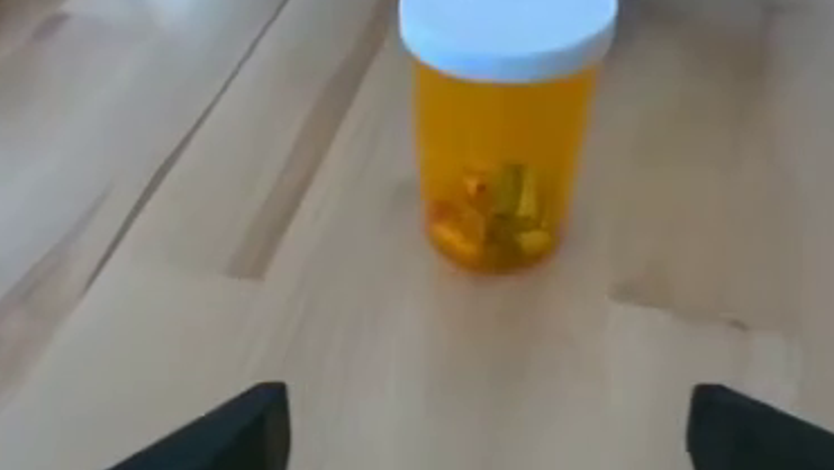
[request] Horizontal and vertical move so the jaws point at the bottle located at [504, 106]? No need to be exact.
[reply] 1 centimeter to the right, 4 centimeters up.
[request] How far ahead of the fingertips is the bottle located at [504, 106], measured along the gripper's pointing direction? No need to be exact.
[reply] 5 centimeters.
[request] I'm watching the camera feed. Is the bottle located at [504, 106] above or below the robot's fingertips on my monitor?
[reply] In the shot, the bottle located at [504, 106] is above the robot's fingertips.
